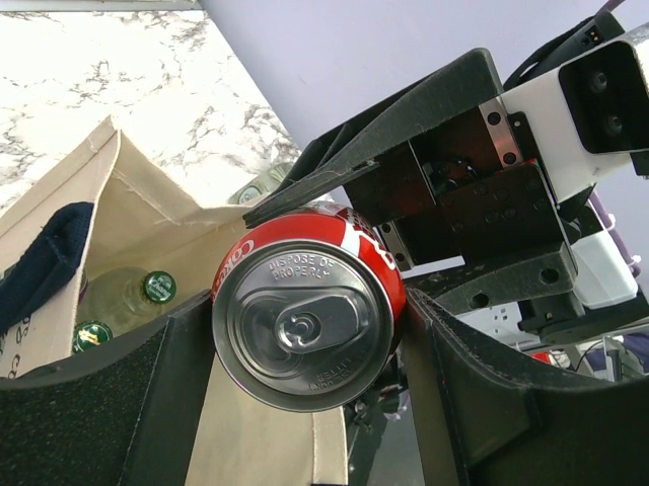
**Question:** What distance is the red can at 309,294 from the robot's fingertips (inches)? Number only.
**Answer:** 1.3

